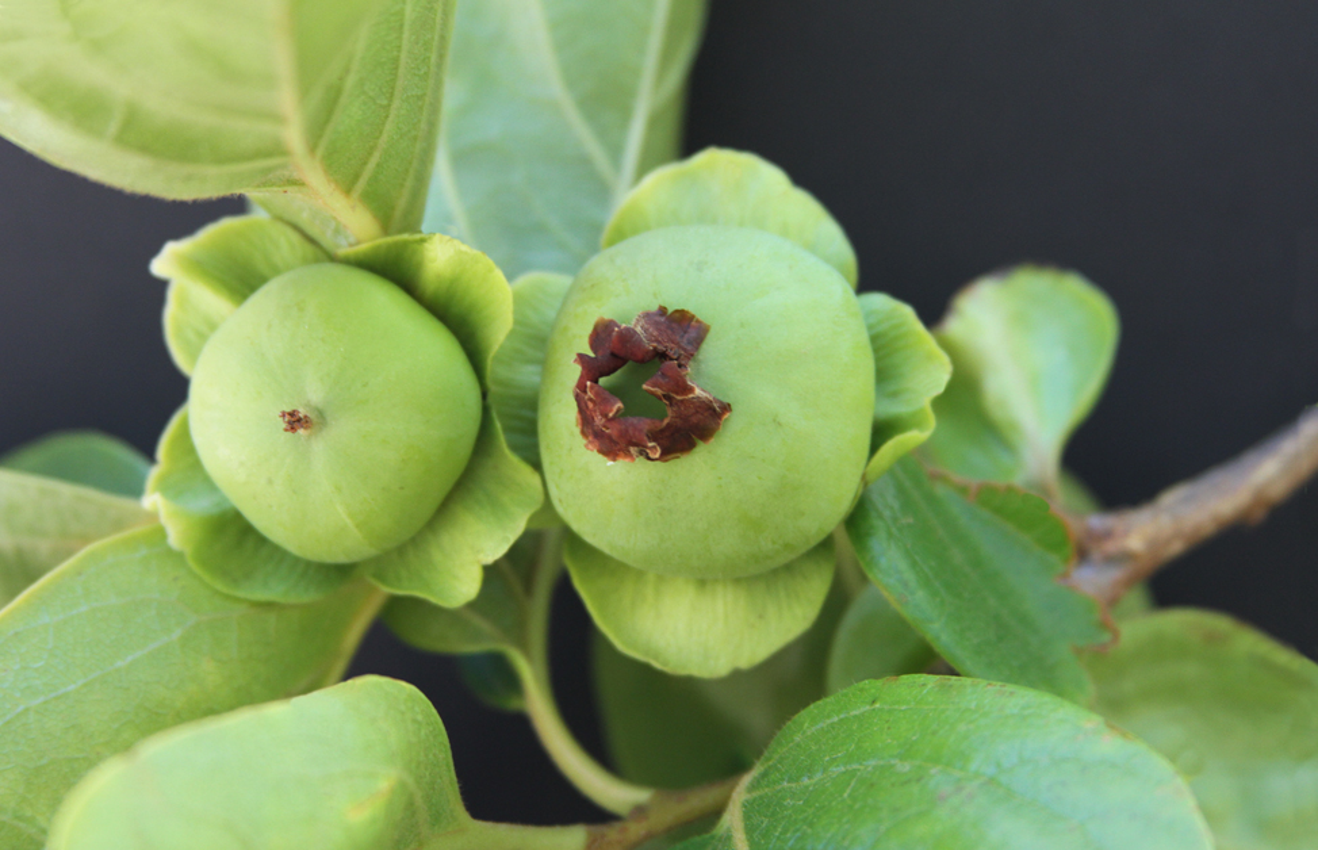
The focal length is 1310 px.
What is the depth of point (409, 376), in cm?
11.5
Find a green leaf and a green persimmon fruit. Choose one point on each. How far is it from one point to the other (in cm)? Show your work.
Green leaf: at (977, 578), depth: about 13.5 cm
Green persimmon fruit: at (743, 370), depth: about 11.0 cm
Difference across the image: about 3.3 cm
Depth difference = 13.5 - 11.0 = 2.5 cm
Straight-line distance = sqrt(difference across the image^2 + depth difference^2) = sqrt(3.3^2 + 2.5^2) = 4.1 cm
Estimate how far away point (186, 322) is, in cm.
13.2
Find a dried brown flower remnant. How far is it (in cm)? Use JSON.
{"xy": [662, 386], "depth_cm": 10.5}
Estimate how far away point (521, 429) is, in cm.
12.7
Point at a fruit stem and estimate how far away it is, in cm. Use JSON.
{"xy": [544, 696], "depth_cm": 15.4}
